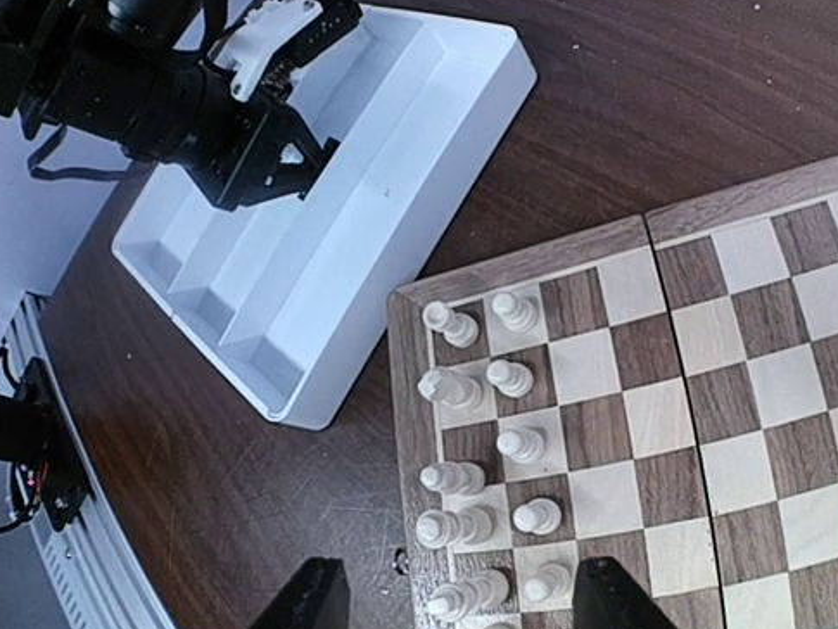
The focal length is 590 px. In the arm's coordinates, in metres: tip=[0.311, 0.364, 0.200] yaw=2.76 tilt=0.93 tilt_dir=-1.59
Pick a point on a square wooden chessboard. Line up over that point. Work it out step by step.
Square wooden chessboard: at (759, 358)
Spot straight below the gripper: (633, 546)
Gap right in the image ~ 0.067 m
Gap up in the image ~ 0.073 m
Image right, in the arm's axes = (cos(yaw), sin(yaw)) = (cos(2.76), sin(2.76)) = (-0.928, 0.372)
Image up, in the arm's axes = (-sin(yaw), cos(yaw)) = (-0.372, -0.928)
Move = gap right * image right + gap up * image up = 0.067 * (-0.928, 0.372) + 0.073 * (-0.372, -0.928) = (-0.089, -0.043) m
New position = tip + move = (0.311, 0.364) + (-0.089, -0.043) = (0.222, 0.321) m
Distance to move = sqrt((-0.089)**2 + (-0.043)**2) = 0.099 m
Lined up already (within 0.02 m)? 0.099 >= 0.02, so no
